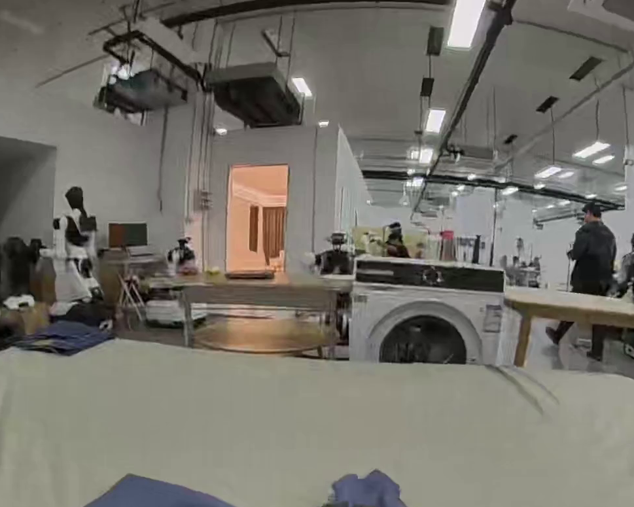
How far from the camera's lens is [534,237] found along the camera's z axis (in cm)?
716.1

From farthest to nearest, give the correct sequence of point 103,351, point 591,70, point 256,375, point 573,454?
point 591,70 → point 103,351 → point 256,375 → point 573,454

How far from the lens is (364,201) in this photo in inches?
340.97

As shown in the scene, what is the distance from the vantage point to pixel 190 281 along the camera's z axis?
168.2cm

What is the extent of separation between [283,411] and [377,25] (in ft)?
24.204

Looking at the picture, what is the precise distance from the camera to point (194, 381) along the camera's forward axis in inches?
30.69

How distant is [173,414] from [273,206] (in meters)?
6.766

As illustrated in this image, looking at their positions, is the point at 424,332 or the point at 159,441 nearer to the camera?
the point at 159,441

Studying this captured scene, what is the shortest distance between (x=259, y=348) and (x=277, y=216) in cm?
575.5

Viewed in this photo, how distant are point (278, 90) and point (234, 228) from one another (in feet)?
9.137

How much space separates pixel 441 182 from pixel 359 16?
13.106ft

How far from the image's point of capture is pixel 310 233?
6.482 meters

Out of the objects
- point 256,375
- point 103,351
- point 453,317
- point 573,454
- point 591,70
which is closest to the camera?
point 573,454

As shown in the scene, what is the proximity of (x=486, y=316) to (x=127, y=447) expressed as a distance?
4.124ft

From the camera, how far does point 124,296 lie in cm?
437.7

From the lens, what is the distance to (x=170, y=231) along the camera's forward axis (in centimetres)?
609.4

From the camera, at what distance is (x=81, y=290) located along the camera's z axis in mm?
3362

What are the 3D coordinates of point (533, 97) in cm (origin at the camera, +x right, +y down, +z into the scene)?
(511.8, -417.5, 783.4)

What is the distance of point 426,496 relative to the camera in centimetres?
37.3

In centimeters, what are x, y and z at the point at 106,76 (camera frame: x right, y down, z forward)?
(-341.9, -308.7, 520.9)

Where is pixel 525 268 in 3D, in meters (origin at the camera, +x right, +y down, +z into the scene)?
(4.340, 0.141, 7.017)

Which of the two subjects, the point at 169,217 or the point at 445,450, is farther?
the point at 169,217
